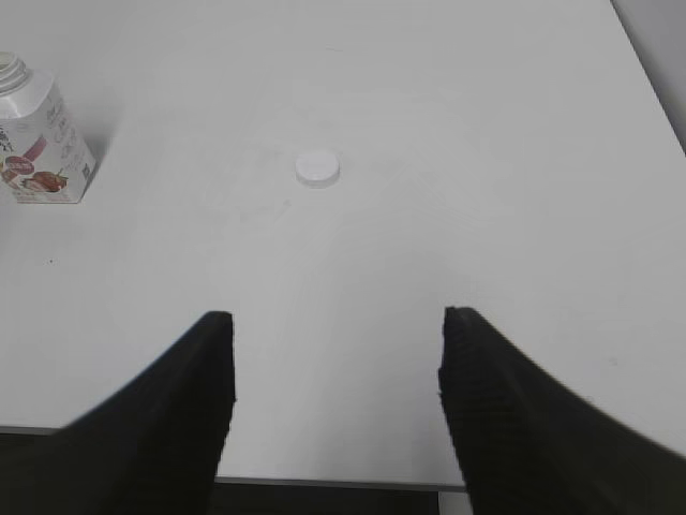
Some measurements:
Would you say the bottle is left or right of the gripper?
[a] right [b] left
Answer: b
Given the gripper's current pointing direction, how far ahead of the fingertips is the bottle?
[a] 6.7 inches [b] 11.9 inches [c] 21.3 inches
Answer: b
